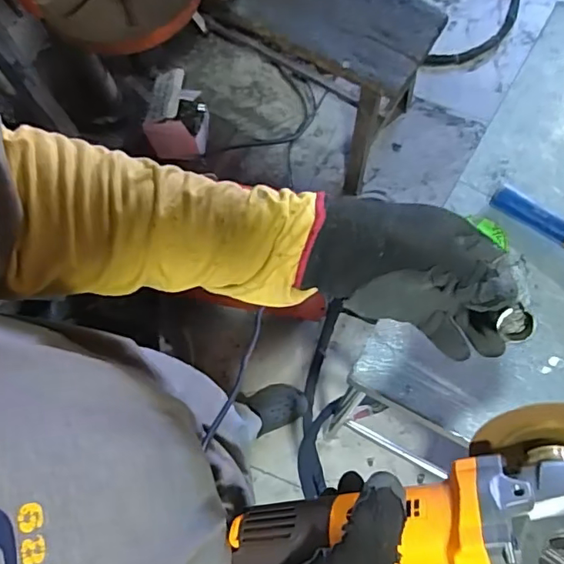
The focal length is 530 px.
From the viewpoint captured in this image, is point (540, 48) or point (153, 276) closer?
point (153, 276)

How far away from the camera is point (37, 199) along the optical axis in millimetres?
358

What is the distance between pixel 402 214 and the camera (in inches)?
14.48

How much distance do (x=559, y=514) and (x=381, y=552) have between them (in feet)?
0.355

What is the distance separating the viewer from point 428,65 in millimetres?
1783

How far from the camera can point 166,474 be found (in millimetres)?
314

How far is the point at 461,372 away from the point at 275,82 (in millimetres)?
1434

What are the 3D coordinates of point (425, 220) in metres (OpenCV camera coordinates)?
(0.099, -0.039, 0.367)

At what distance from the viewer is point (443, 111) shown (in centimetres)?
171.2

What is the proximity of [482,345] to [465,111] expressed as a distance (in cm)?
146.6

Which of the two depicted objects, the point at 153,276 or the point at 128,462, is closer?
the point at 128,462

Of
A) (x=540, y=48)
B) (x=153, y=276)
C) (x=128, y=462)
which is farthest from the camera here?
(x=540, y=48)

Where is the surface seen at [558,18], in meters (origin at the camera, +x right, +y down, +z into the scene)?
(0.355, -0.327, 0.714)

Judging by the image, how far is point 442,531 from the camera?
303mm

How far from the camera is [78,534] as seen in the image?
225 mm

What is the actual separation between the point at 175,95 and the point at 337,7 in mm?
466

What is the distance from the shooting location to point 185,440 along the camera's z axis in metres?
0.369

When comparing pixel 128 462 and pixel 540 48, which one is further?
pixel 540 48

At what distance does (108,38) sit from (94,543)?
1092 millimetres

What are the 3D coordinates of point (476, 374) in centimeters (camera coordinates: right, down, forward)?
(21.4, 10.4, 55.5)

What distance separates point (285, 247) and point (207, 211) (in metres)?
0.057

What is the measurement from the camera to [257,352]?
5.007ft

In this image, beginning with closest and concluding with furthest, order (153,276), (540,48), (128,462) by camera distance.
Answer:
(128,462)
(153,276)
(540,48)
